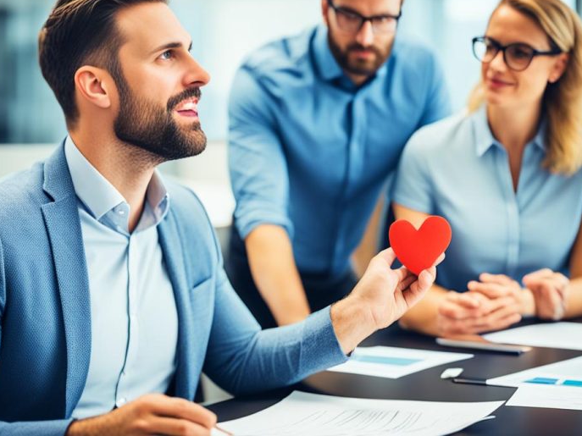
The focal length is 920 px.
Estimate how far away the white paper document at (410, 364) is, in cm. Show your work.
Endpoints: (329, 371), (472, 355)
Real span ≈ 27.5 cm
Span in pixels = √((472 − 329)² + (371 − 355)²) = 144 px
Distance from the camera = focal length × real span ÷ span in pixels = 920 × 27.5 ÷ 144 = 175.7 cm
